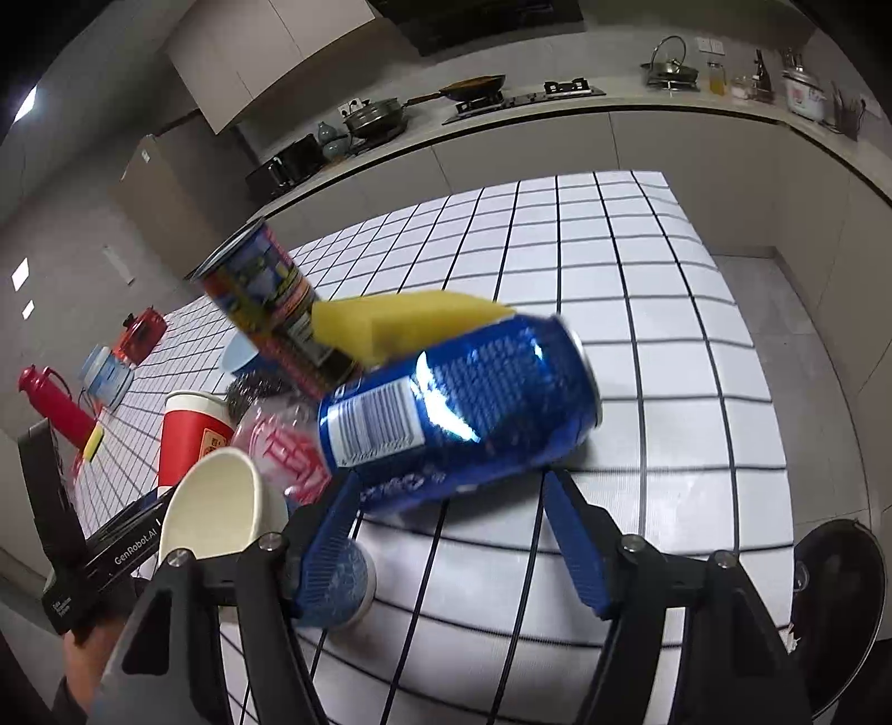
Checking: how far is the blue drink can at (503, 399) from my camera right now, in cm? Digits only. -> 11.9
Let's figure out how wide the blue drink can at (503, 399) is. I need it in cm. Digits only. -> 5.7
